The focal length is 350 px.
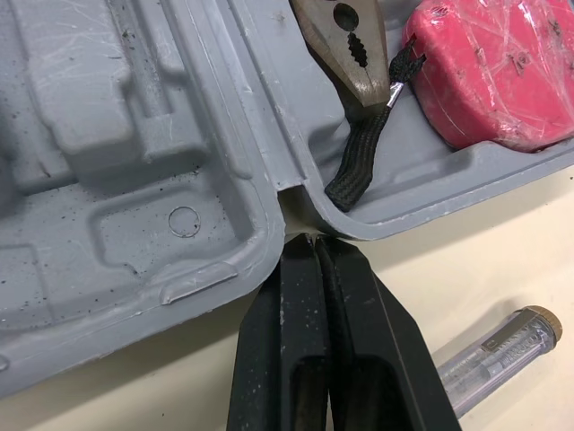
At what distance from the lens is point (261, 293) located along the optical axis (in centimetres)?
7.7

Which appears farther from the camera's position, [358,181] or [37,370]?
[358,181]

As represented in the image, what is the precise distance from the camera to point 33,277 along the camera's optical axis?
0.072 meters

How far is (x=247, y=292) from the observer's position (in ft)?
0.233

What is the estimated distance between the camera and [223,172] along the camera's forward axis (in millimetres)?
81

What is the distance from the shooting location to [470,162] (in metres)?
0.098

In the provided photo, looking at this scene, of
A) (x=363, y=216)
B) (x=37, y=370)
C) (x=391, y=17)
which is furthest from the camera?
(x=391, y=17)

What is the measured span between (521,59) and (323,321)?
0.343ft

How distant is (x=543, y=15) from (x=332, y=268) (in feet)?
0.369

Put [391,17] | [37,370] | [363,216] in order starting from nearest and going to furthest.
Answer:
[37,370] → [363,216] → [391,17]

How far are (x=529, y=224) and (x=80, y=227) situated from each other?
0.139 metres

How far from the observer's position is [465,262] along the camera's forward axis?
112 millimetres

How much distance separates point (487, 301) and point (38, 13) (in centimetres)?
14.4

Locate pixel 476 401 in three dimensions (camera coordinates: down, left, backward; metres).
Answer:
(0.051, -0.053, -0.098)

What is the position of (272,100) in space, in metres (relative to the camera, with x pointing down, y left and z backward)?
(-0.029, 0.004, -0.086)

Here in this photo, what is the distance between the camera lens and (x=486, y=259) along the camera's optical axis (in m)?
0.115

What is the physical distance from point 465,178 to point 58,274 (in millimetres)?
102

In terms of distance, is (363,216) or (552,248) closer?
(363,216)

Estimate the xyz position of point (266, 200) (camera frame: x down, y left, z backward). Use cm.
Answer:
(-0.4, 0.4, -7.8)

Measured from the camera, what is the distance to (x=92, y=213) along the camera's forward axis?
7.8cm

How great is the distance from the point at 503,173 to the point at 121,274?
4.10 inches

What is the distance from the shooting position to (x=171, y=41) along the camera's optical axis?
3.33 inches
